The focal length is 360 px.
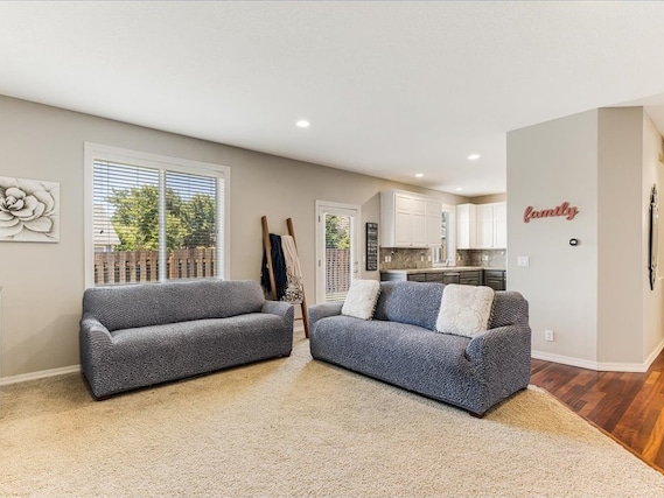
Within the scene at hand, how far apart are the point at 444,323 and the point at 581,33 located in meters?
2.27

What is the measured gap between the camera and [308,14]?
2.16 m

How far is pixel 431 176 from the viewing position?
688 centimetres

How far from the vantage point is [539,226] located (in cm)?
421

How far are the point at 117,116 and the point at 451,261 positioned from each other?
716 centimetres

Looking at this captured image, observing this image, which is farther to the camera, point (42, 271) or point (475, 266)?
point (475, 266)

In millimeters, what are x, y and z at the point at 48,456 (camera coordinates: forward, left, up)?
(2056, 1654, -1210)

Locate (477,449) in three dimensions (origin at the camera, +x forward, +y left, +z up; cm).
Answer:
(223, -87, -120)

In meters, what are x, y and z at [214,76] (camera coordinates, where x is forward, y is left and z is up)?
(2.90, 0.95, 1.39)

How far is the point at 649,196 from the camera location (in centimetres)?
402

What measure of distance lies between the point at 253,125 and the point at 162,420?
9.90ft

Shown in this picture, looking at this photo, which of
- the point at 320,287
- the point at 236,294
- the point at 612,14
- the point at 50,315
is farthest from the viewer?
the point at 320,287

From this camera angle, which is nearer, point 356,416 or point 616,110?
point 356,416

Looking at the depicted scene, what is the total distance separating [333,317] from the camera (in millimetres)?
3956

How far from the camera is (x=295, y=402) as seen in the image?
2.88 metres

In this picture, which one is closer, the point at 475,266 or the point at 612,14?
the point at 612,14

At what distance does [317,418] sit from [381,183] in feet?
17.0

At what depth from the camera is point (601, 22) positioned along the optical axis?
2309 millimetres

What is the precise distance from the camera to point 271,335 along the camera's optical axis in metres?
3.96

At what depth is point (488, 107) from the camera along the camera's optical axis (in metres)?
3.67

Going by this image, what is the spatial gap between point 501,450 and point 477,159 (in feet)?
14.5

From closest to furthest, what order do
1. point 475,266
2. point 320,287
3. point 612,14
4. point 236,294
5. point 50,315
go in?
point 612,14 < point 50,315 < point 236,294 < point 320,287 < point 475,266

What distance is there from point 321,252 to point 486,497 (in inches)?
173
